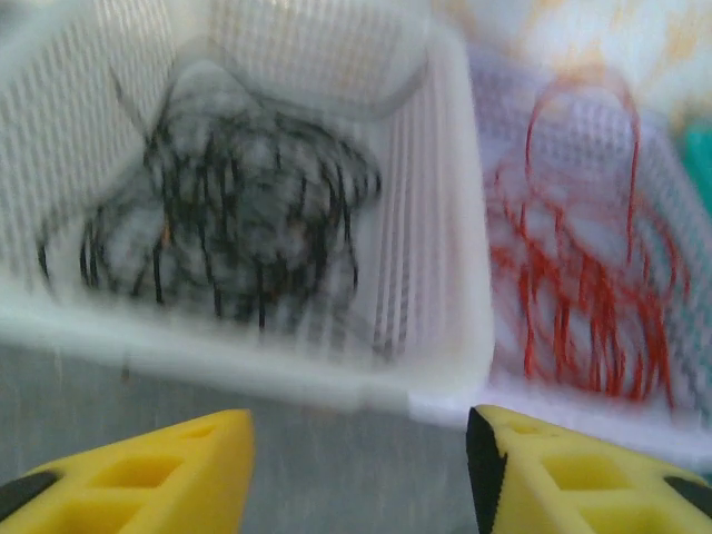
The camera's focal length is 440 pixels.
- Depth-wise, how much farther is the spot at (258, 73) than the white basket located at (439, 223)?
(1) 271 millimetres
(2) 144 millimetres
(3) 77 millimetres
- 2
- Is the spot at (104, 332) farther from the camera than the lilac basket located at (501, 122), or is it the other way around?
(1) the lilac basket located at (501, 122)
(2) the spot at (104, 332)
- 1
- What's the difference between how far the spot at (257, 75) is and how far the spot at (401, 347) is from the camera?
(1) 161 millimetres
(2) 573 millimetres
(3) 245 millimetres
(4) 375 millimetres
- 1
- How far away from the viewer does the spot at (162, 276) sit?
(1) 165 millimetres
(2) 275 millimetres
(3) 99 millimetres
(4) 60 millimetres
- 2
- What's the depth of the spot at (227, 21) in this frame?
(1) 773 millimetres
(2) 384 millimetres
- 2
- Camera distance of the spot at (120, 79)?
(1) 447 millimetres
(2) 294 millimetres
(3) 193 millimetres
- 2
